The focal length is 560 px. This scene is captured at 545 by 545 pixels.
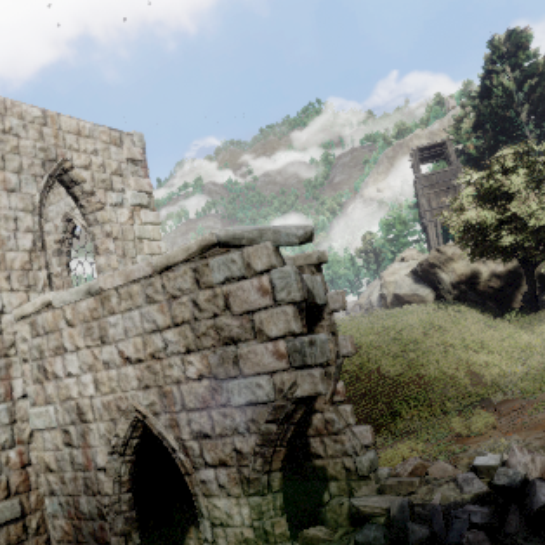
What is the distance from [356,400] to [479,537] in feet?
30.9

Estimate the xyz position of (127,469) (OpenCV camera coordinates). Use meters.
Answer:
(-2.40, 3.26, 8.73)

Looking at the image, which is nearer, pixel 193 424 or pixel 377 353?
pixel 193 424

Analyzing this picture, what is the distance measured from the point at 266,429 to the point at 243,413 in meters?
0.42

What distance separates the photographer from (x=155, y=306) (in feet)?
27.1

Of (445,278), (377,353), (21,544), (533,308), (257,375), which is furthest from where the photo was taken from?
(445,278)

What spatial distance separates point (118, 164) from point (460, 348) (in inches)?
457

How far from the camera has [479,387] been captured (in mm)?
15772

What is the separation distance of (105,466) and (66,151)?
23.6ft

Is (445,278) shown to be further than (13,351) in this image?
Yes

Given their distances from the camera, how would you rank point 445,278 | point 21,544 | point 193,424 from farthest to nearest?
point 445,278
point 21,544
point 193,424

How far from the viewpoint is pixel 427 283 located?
37223 millimetres

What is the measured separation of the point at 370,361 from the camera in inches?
676

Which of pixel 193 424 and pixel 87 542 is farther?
pixel 87 542

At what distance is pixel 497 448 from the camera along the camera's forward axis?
11.0m

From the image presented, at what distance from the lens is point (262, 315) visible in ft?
23.9

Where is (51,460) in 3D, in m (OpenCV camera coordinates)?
(-4.06, 3.46, 9.50)

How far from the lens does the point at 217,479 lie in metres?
7.68

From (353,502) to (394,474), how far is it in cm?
123

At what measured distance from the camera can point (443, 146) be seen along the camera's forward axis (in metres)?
47.9

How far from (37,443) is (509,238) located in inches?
832

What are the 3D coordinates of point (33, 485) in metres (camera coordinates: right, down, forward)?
(-4.40, 3.93, 9.48)

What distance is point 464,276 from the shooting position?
3511 cm
